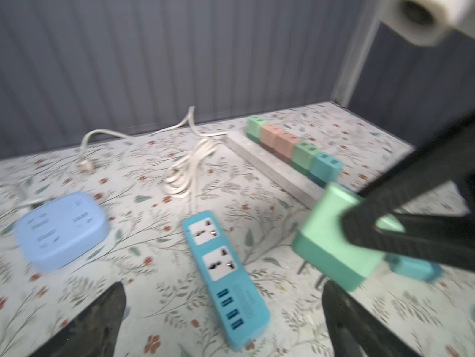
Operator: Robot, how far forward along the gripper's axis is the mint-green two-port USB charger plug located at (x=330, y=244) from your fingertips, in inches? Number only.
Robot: 1.0
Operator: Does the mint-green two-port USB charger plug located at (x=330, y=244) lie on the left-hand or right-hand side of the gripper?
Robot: right
